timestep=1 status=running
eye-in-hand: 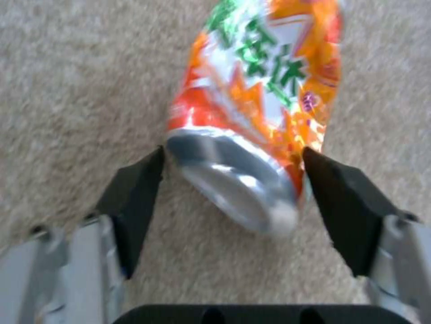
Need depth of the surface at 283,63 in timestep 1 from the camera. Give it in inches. Roughly 4.9 inches from the viewpoint.
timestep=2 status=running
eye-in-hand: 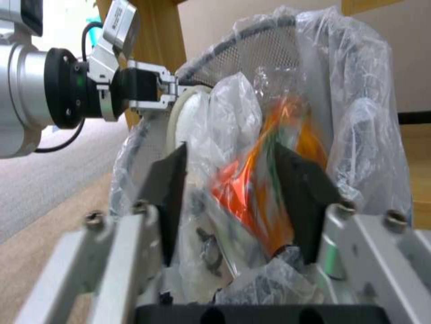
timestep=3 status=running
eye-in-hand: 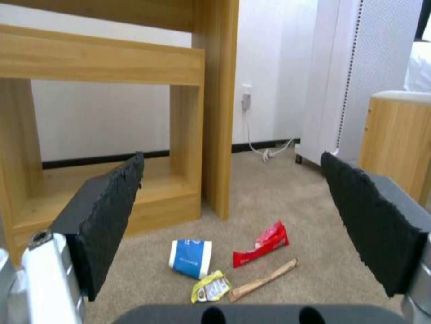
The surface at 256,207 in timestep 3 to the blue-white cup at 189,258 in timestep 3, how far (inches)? I'd say 19.3 inches.
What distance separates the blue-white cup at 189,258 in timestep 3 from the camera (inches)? The blue-white cup at 189,258 in timestep 3 sits about 25.3 inches away.
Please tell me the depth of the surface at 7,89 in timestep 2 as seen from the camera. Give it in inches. I'd say 7.9 inches.
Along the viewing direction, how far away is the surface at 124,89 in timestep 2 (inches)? About 9.0 inches from the camera.
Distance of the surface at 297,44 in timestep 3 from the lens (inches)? Estimated at 66.5 inches.
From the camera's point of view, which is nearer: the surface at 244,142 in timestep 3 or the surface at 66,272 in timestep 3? The surface at 66,272 in timestep 3 is closer.
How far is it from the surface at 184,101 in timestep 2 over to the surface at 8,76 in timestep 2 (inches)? Around 6.4 inches.
